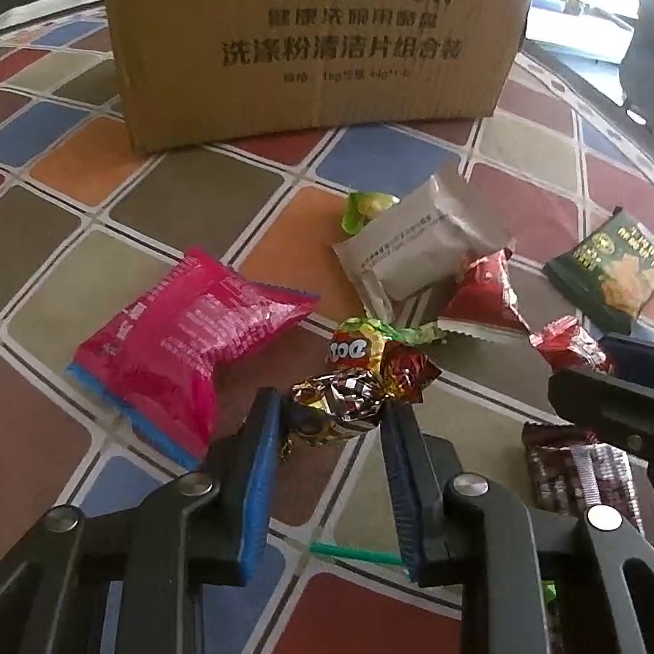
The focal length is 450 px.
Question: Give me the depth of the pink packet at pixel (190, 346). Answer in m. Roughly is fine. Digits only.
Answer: 0.13

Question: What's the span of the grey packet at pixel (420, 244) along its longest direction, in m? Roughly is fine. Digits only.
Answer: 0.06

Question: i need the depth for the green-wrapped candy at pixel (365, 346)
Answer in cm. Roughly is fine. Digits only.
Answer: 14

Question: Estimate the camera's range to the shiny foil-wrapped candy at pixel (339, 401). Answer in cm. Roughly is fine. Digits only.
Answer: 11

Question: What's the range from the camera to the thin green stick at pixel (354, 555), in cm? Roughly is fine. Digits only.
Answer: 11

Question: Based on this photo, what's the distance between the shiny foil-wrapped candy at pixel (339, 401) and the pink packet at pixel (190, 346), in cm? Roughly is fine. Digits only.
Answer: 5

